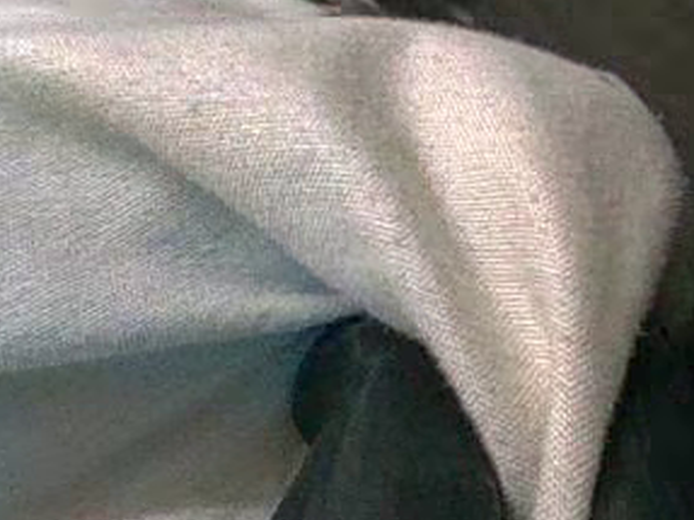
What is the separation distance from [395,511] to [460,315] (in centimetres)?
1.5

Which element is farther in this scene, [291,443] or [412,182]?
[291,443]

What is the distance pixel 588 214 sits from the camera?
7.3cm

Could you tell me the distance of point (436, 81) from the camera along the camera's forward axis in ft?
0.262

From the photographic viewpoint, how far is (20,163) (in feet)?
0.255

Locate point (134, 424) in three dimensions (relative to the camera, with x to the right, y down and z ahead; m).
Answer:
(-0.019, 0.015, 0.090)

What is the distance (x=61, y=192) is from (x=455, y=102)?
3.2 cm

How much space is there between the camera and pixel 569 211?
0.072 m

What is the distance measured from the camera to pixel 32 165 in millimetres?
78

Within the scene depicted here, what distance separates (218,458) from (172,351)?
0.045 feet

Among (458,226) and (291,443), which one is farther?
(291,443)

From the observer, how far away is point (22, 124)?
77 mm

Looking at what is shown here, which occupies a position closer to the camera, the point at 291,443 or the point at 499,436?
the point at 499,436

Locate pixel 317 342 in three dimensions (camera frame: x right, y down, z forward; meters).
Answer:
(-0.002, 0.007, 0.085)

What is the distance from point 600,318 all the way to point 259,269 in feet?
0.095

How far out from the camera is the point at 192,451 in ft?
0.307

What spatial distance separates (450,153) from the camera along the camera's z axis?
0.251ft

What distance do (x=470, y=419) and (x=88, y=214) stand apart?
0.034 metres

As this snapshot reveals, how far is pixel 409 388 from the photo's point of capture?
6.8cm

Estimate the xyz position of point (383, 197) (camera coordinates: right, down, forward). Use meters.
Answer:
(0.003, -0.005, 0.073)
